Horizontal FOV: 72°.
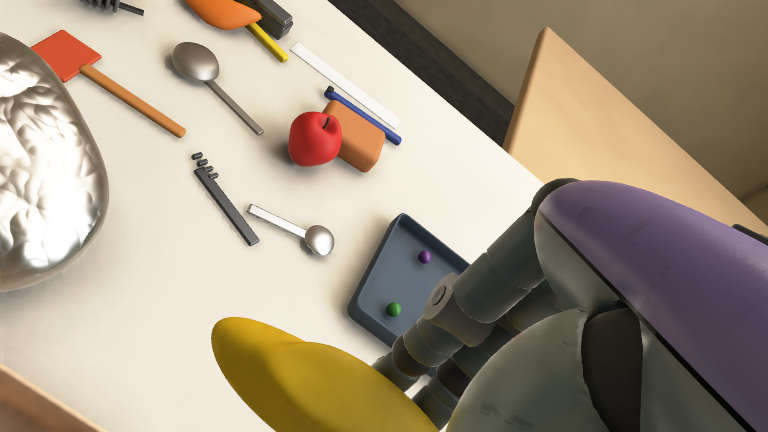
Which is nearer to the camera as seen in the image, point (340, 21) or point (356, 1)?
point (340, 21)

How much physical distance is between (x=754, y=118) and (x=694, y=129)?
0.783 ft

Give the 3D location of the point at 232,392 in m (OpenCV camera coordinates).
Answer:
(-0.109, 0.128, 0.383)

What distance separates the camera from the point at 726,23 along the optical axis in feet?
7.33

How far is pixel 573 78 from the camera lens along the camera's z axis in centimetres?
137.8

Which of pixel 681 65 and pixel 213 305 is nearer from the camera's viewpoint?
pixel 213 305

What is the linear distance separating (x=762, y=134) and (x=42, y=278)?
2.92 m

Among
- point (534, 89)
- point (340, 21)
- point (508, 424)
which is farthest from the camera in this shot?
point (534, 89)

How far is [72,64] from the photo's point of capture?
452 millimetres

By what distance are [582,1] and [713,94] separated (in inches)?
29.11

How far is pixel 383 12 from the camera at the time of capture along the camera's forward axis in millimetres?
2512

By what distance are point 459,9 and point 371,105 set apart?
2112mm

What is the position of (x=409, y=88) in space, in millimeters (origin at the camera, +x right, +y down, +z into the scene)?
(36, -179, 743)

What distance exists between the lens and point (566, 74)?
4.479 ft

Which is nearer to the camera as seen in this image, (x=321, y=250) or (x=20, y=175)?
(x=20, y=175)

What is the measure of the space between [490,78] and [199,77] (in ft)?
7.83

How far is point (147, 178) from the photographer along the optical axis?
0.44m

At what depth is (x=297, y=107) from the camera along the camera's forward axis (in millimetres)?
589

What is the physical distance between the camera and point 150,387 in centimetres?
35.5

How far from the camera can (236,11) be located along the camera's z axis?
1.896 ft

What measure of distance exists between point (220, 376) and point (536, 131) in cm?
87.2

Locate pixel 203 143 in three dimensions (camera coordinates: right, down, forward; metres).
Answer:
(-0.167, -0.067, 0.489)

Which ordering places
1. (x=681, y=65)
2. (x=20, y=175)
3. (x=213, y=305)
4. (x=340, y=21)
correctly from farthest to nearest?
(x=681, y=65) → (x=340, y=21) → (x=213, y=305) → (x=20, y=175)
